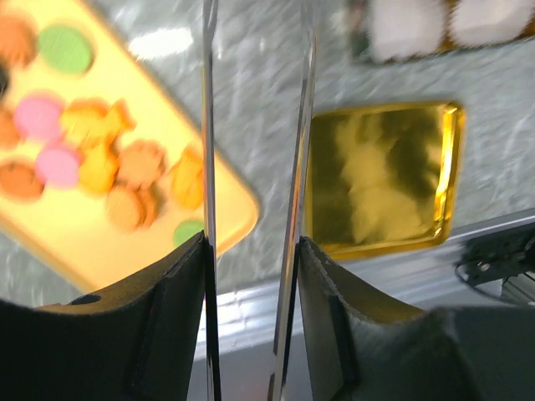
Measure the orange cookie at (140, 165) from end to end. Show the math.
Actual size ~ 4.8 cm
Endpoints: (140, 140), (140, 188)
Apparent size = 188 - 140 = 48 px
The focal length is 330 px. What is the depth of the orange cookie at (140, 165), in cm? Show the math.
Depth = focal length * actual size / apparent size = 330 * 4.8 / 48 = 33.0 cm
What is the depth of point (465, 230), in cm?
41.7
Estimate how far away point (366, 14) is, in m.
0.302
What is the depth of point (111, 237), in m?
0.362
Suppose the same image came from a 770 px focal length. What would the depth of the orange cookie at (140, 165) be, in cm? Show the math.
Depth = focal length * actual size / apparent size = 770 * 4.8 / 48 = 77.0 cm
